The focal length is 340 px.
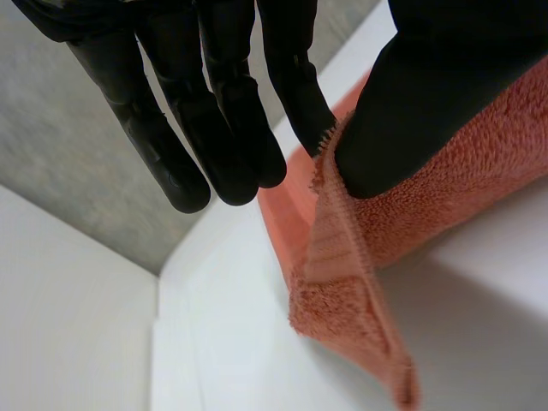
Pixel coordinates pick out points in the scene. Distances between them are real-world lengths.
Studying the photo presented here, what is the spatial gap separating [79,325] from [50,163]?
0.820ft

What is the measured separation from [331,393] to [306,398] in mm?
21

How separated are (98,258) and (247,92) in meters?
0.51

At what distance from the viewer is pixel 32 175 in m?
0.50

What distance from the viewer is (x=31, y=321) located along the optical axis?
37.1cm

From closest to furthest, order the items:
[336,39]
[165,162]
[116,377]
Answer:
[165,162] < [116,377] < [336,39]

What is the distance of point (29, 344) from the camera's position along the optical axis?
13.77 inches

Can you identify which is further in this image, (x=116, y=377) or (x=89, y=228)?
(x=89, y=228)

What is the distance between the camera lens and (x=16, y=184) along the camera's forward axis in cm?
50.0

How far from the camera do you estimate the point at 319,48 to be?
55.1 centimetres

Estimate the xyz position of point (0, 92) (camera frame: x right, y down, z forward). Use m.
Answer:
(-0.372, -0.157, 0.452)

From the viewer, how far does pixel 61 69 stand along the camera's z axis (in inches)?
18.12

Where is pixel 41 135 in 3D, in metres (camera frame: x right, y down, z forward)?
(-0.339, -0.106, 0.484)

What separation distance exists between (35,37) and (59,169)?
0.18 metres

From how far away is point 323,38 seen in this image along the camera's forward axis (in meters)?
0.55

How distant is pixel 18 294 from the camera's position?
386 millimetres

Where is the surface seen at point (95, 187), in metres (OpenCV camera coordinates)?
(-0.285, -0.034, 0.531)

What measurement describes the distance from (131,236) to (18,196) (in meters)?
0.17

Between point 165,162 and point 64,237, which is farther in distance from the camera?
point 64,237

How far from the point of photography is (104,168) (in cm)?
52.4

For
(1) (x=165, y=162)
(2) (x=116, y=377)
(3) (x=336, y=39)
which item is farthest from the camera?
(3) (x=336, y=39)

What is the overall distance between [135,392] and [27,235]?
0.27 meters
